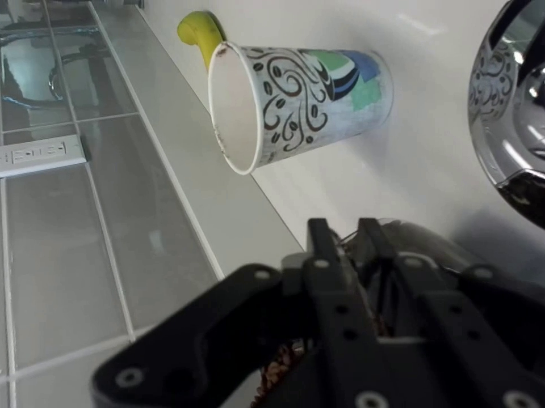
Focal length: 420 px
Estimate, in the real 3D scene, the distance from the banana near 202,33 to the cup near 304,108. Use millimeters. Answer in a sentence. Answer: The distance is about 358 millimetres.
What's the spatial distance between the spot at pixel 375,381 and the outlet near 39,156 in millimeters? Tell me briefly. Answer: Best guess: 636 millimetres.
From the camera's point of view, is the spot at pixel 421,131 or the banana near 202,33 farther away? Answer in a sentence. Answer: It's the banana near 202,33.
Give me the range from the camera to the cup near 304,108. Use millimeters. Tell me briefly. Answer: About 266 millimetres.
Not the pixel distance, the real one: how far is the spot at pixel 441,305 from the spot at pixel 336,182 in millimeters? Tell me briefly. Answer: 305 millimetres or so.
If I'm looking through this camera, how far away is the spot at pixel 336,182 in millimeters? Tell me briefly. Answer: Close to 400 millimetres.
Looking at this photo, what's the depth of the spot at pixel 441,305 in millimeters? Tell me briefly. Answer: About 99 millimetres.
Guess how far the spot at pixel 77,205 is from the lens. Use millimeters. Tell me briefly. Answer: Roughly 533 millimetres.
